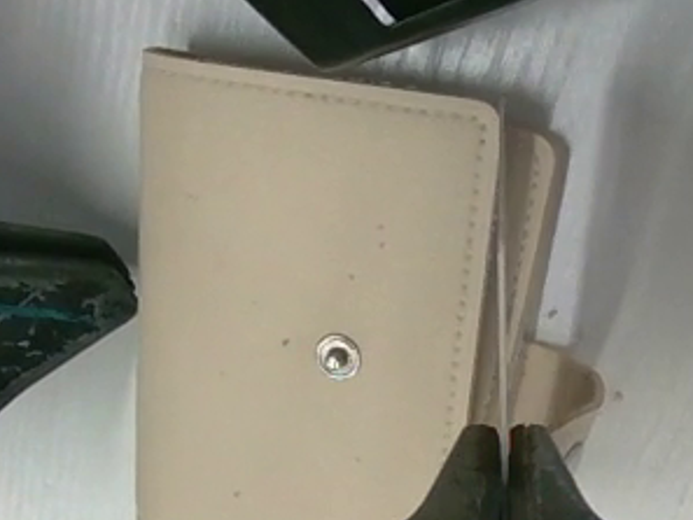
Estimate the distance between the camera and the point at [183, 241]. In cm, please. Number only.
20.4

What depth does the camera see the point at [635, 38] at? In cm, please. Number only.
17.5

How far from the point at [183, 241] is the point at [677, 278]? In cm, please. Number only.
9.5

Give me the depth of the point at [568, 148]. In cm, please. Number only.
18.5

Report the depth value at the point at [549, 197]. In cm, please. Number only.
18.1

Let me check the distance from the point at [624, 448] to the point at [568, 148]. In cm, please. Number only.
6.1

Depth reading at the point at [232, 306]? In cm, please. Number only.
20.3

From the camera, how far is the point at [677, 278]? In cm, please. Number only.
18.2

